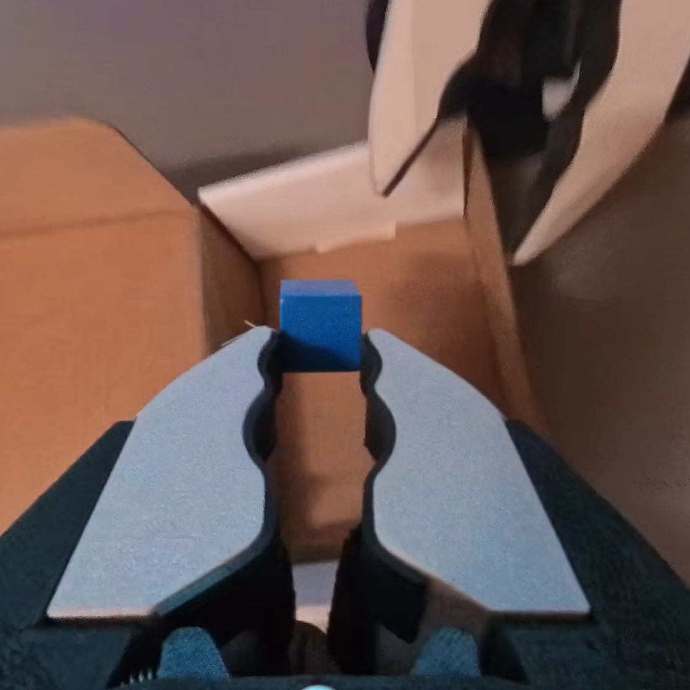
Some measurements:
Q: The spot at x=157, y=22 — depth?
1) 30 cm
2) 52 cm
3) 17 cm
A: 1
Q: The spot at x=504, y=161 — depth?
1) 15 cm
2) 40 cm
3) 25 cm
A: 3
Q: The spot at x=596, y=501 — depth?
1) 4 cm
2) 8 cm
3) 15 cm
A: 2
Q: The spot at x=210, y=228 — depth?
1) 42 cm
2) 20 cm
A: 2
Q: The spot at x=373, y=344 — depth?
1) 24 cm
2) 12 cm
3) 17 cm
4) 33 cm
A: 2
